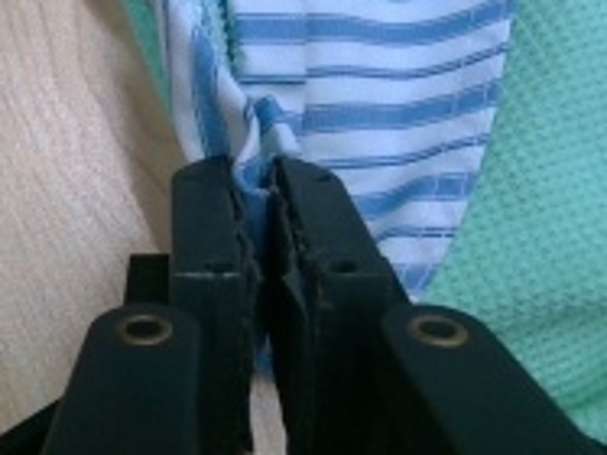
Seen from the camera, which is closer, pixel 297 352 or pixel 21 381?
pixel 297 352

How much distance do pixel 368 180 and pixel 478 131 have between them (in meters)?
0.021

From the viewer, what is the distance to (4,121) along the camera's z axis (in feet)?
0.375

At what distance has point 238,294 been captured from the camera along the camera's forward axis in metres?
0.075

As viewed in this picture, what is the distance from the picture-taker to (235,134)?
91mm

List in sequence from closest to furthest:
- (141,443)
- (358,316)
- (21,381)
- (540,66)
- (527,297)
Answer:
1. (141,443)
2. (358,316)
3. (21,381)
4. (527,297)
5. (540,66)

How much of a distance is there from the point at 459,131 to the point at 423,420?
0.064 m

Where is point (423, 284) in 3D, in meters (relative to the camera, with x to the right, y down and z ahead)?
(0.017, 0.008, 0.109)

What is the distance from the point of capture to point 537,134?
14.5 cm

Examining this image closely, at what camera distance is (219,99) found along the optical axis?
9.1 centimetres

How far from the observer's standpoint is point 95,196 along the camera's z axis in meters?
0.117

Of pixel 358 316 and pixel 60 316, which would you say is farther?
pixel 60 316

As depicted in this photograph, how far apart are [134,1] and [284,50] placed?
1.45 inches

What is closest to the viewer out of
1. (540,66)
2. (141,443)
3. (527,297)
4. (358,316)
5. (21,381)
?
(141,443)

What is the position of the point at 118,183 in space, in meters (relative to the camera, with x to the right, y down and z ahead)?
(-0.032, -0.008, 0.120)

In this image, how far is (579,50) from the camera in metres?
0.154

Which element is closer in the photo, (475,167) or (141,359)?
(141,359)

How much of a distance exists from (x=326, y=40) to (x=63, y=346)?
64 mm

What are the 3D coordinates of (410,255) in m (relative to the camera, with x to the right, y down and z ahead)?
(0.015, 0.004, 0.108)

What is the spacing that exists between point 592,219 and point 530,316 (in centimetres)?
2.6

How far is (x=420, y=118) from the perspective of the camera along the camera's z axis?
0.117 meters

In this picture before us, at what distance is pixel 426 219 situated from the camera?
0.111 m
